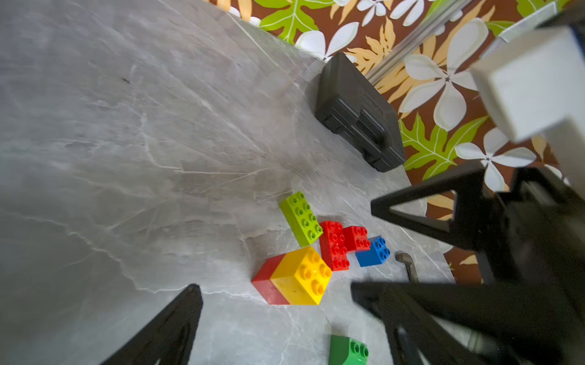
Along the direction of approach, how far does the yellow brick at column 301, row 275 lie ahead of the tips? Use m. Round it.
0.05 m.

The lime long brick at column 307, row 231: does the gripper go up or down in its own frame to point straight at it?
Down.

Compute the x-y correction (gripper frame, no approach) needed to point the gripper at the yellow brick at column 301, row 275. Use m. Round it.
Right 0.01 m and down 0.05 m.

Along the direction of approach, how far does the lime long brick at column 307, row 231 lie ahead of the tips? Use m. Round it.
0.15 m.

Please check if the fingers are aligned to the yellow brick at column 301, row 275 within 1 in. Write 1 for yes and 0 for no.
0

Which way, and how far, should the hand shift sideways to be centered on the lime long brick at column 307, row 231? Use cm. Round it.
Right 2 cm.

